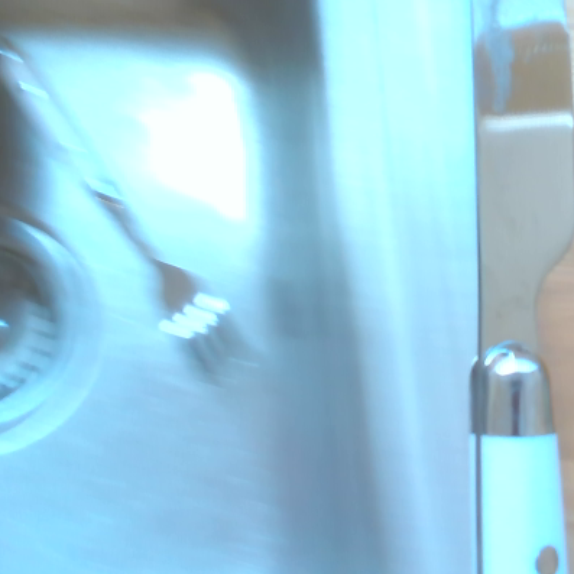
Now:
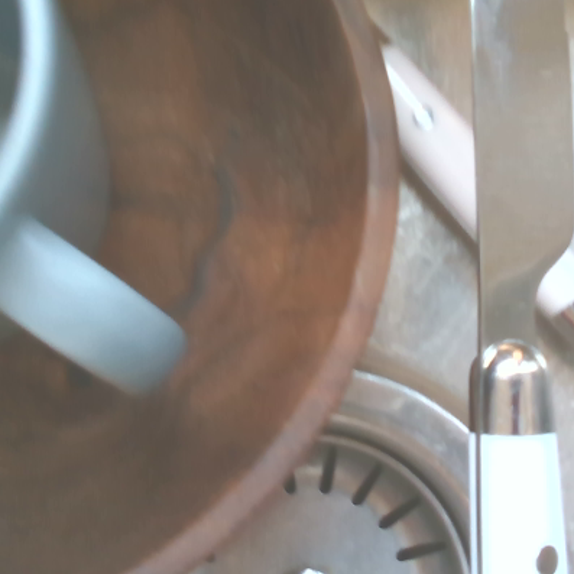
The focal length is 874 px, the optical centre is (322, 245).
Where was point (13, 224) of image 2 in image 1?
out of view
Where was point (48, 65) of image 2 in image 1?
out of view
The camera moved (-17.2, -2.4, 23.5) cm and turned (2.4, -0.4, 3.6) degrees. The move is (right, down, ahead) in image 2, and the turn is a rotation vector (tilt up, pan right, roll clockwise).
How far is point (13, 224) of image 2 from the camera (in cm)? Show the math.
Same point in image 1: out of view, so can't triangulate
Estimated depth ≈ 13.3 cm
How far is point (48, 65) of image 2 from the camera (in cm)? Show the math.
Same point in image 1: out of view, so can't triangulate
Estimated depth ≈ 13.7 cm
